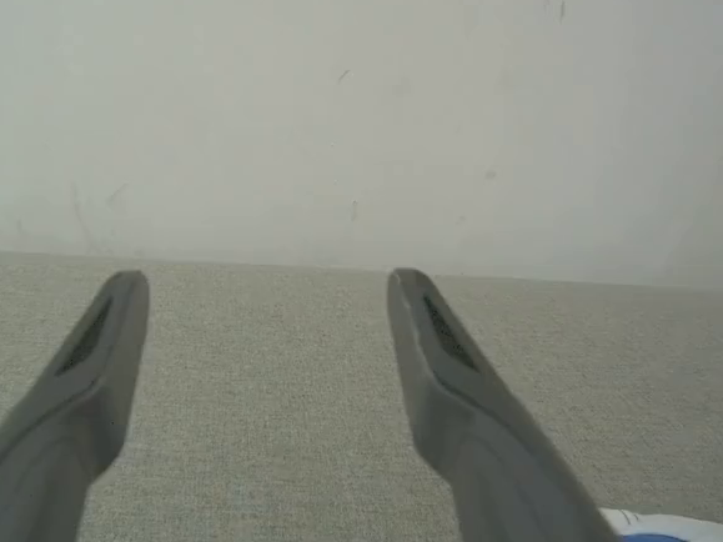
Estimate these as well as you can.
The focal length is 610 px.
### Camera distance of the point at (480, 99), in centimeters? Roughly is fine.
56cm

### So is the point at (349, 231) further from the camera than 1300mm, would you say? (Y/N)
N

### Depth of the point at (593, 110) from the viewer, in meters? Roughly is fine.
0.58m

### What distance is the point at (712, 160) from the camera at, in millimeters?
618mm

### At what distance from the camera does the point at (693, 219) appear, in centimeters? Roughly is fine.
65cm

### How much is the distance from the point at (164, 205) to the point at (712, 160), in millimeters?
529mm

